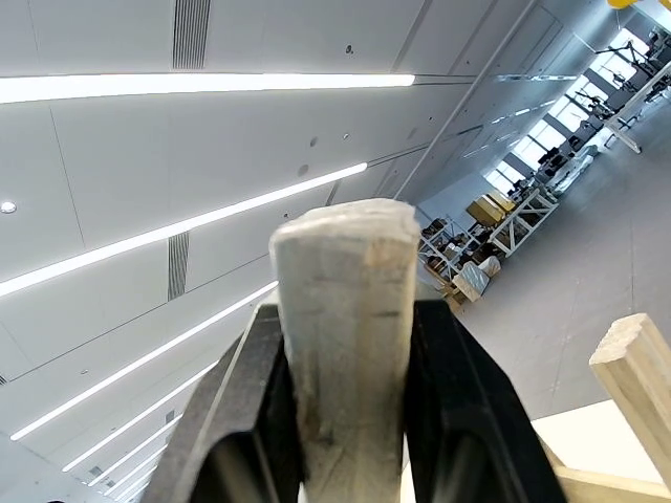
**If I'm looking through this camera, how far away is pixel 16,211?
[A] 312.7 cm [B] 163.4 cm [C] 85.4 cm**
B

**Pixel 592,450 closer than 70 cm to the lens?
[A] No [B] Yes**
B

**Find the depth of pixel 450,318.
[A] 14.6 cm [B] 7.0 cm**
B

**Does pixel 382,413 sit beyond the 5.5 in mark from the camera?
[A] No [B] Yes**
A

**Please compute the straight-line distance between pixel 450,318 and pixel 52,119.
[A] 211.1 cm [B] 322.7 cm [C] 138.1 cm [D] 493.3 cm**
A

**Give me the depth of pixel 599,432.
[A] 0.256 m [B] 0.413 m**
B

